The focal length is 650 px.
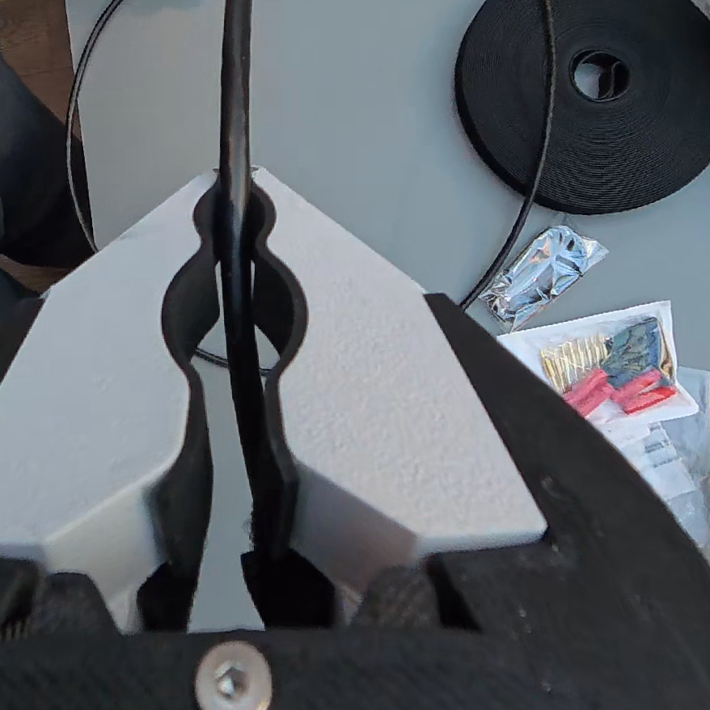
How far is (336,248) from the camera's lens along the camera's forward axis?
0.11 metres

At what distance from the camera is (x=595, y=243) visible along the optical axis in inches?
19.17

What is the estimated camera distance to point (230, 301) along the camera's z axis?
0.12m

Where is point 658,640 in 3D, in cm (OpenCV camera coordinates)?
(2.5, 2.3, 6.7)

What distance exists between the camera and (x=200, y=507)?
84 mm

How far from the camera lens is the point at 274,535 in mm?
88

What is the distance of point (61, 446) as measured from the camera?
7.2cm

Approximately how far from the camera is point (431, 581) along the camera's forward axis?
69 mm

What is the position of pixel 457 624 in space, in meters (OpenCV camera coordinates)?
(0.008, 0.023, 0.067)

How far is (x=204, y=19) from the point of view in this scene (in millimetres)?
454

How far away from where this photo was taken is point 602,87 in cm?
48.2
